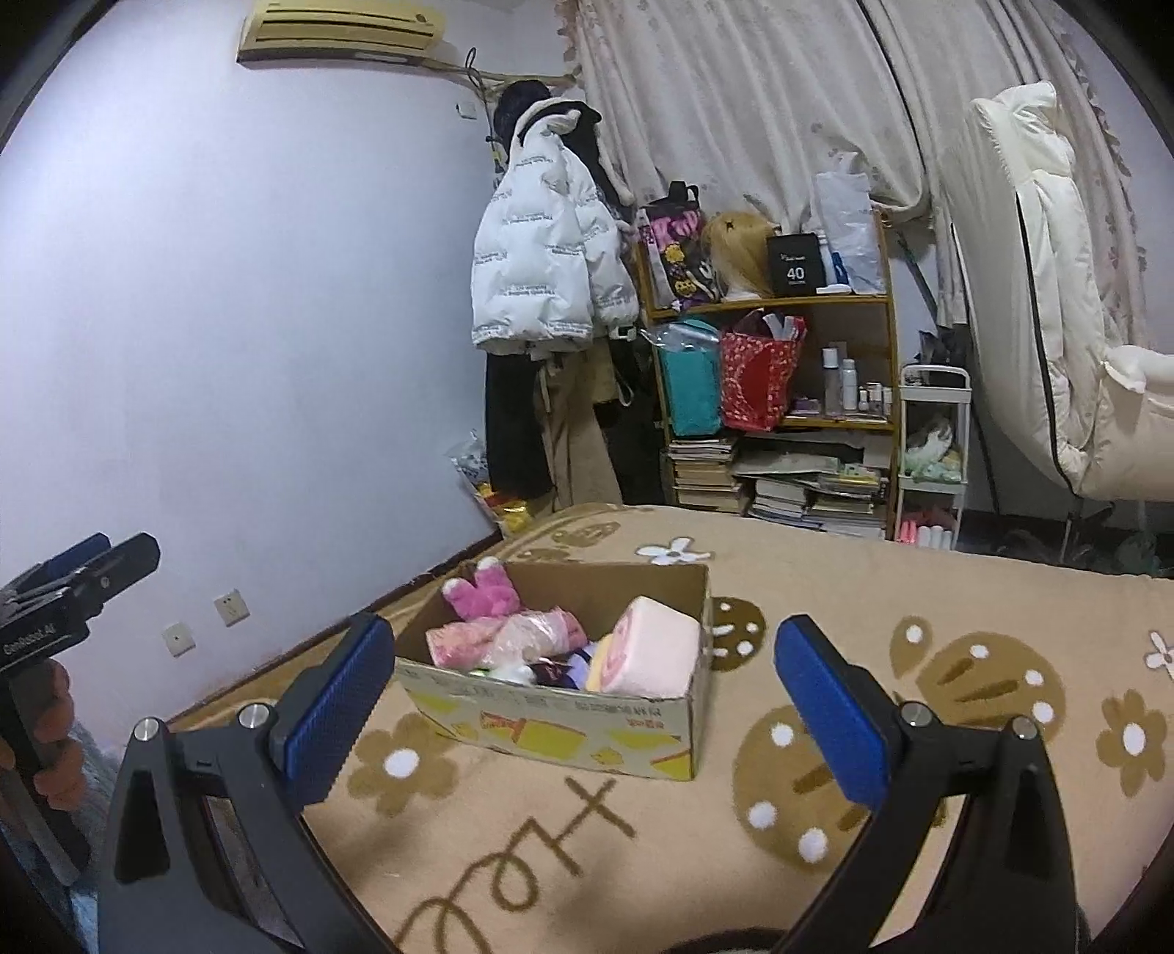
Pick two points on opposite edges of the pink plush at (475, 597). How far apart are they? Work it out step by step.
Real size ≈ 6.0 cm
Edges: (453, 609), (510, 580)
Size in pixels = √((510 - 453)² + (609 - 580)²) = 64 px
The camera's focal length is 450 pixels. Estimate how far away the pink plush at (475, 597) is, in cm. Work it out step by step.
Depth = focal length × real size / size in pixels = 450 × 6.0 / 64 = 42.2 cm
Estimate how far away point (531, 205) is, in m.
1.002
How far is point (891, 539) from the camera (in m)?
1.042
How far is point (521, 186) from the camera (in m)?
1.009
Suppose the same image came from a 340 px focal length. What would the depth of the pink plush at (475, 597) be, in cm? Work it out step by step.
Depth = focal length × real size / size in pixels = 340 × 6.0 / 64 = 31.9 cm
